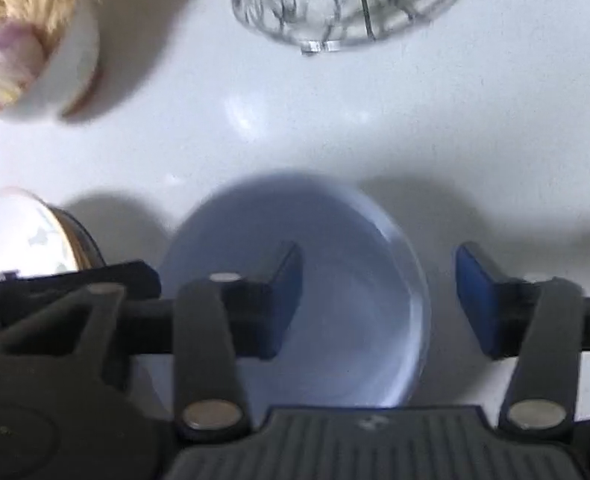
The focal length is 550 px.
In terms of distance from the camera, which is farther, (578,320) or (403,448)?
(578,320)

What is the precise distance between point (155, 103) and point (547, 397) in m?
0.332

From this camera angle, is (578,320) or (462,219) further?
(462,219)

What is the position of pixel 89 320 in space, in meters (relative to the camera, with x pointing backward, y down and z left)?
(-0.086, 0.014, 0.034)

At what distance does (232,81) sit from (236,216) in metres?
0.150

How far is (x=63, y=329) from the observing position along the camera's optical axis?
87 mm

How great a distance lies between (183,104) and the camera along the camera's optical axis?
338 millimetres

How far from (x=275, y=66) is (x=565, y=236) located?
191 millimetres

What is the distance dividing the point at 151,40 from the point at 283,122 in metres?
0.142

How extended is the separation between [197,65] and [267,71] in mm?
56

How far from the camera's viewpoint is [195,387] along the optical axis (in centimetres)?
6.9

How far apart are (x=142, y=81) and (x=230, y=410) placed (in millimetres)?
337

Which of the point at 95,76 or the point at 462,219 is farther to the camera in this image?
the point at 95,76

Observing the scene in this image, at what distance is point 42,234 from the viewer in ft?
1.011

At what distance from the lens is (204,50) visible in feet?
1.131

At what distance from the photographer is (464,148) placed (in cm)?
25.5

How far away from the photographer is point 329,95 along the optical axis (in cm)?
29.5

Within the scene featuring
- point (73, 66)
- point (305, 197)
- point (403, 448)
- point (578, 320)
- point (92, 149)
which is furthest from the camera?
point (92, 149)

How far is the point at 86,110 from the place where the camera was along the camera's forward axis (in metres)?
0.379

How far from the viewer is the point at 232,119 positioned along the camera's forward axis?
319 millimetres

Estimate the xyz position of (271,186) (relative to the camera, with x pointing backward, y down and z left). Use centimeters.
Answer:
(-19.8, -1.9, 0.8)

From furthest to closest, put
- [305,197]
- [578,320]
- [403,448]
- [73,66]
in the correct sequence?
1. [73,66]
2. [305,197]
3. [578,320]
4. [403,448]

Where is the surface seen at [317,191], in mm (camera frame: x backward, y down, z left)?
(-191, -17, -8)
